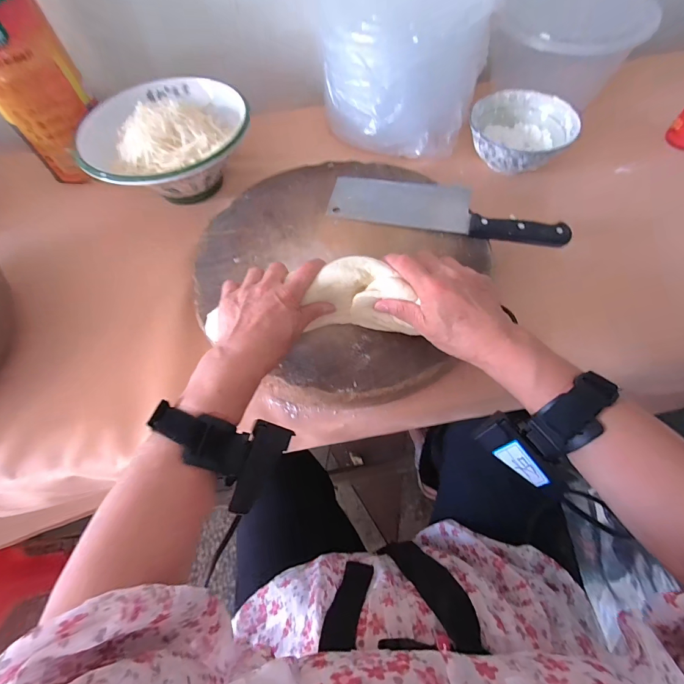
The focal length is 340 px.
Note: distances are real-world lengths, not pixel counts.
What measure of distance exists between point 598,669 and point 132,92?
2.656ft

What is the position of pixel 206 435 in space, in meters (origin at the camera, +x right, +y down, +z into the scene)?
(-0.099, 0.068, 0.249)

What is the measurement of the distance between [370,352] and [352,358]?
2.0 cm

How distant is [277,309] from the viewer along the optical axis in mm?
307

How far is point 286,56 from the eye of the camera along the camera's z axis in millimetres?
665

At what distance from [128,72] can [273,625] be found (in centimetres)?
86.1

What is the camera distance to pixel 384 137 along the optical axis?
52.7 centimetres

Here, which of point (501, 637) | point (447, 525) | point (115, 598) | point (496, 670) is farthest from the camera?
point (447, 525)

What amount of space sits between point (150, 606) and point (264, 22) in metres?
0.851

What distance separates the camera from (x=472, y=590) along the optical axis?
0.976 feet

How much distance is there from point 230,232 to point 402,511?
0.848m

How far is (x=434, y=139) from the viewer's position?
0.536m

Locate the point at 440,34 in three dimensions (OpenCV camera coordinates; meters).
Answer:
(0.132, -0.414, 0.463)

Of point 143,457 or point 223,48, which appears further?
point 223,48

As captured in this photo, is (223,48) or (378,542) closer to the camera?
(223,48)

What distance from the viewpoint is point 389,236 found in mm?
434

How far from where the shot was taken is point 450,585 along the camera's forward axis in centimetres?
28.1

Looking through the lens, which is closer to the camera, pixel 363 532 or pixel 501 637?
pixel 501 637

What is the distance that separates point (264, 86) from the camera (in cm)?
69.3

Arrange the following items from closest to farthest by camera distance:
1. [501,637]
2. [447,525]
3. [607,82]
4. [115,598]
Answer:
[115,598]
[501,637]
[447,525]
[607,82]

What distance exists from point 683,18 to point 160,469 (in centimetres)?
87.5

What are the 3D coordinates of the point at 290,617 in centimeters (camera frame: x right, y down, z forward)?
(-5.0, 26.7, 33.4)

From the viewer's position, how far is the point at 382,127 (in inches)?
20.36
